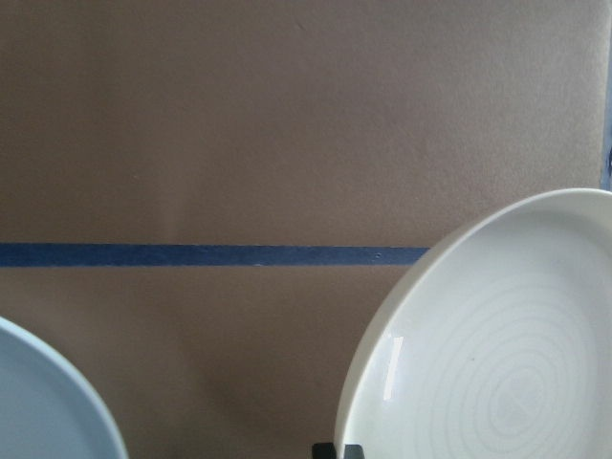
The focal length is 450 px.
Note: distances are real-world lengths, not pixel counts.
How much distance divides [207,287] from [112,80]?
9.9 cm

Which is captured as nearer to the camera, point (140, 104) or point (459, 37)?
point (140, 104)

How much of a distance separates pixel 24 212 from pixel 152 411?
0.103m

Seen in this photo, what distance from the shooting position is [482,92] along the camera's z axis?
25.5 centimetres

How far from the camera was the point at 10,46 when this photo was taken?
0.178 meters

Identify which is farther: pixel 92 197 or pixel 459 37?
pixel 459 37

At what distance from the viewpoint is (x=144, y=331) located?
0.667ft

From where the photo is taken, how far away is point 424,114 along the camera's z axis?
0.243 metres

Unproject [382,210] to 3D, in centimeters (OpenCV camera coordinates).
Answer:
(4.1, -1.5, 24.0)

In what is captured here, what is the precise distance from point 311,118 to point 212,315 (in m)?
0.107

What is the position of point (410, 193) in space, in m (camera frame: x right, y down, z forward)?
(0.057, -0.024, 0.244)

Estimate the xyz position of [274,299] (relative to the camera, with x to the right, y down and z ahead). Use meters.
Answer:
(-0.015, 0.030, 0.223)

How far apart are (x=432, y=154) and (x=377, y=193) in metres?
0.040

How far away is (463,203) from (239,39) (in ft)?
0.487

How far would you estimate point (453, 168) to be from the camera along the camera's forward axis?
0.253 meters

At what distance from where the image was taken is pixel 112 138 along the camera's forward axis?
0.631 feet

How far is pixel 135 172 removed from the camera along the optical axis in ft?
0.645

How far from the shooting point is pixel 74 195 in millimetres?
189

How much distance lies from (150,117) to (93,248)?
0.203ft

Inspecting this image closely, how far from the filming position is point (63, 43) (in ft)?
0.602

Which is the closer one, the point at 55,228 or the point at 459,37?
the point at 55,228
